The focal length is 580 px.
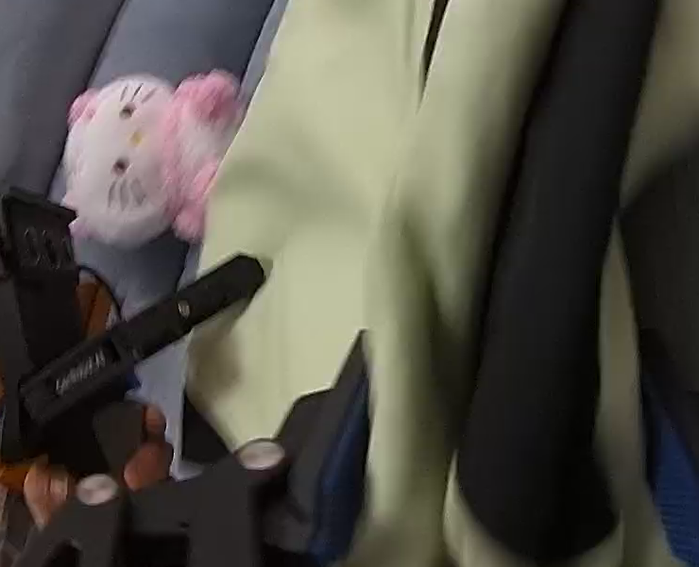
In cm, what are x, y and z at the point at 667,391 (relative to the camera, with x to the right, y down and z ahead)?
(5.2, 2.0, 8.6)

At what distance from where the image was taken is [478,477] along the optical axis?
7.9 centimetres

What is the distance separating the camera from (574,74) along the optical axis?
0.08 metres

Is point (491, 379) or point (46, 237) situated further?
point (46, 237)

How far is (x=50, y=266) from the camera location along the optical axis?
0.783ft

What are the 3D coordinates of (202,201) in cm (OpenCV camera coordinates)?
(-14.9, -7.6, 56.4)

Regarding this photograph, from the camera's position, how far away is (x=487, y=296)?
3.42 inches

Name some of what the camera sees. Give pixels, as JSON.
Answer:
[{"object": "black band", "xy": [581, 147]}]

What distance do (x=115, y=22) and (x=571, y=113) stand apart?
784 millimetres

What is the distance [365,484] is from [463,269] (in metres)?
0.04

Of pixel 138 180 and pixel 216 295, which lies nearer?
pixel 216 295

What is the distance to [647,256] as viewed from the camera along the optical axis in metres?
0.12

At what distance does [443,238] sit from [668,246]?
60 mm

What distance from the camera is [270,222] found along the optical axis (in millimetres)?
254

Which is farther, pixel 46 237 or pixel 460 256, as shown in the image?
pixel 46 237

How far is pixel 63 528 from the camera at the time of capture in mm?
75

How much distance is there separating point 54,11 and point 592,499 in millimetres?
786

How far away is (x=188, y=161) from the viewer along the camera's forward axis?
557 millimetres
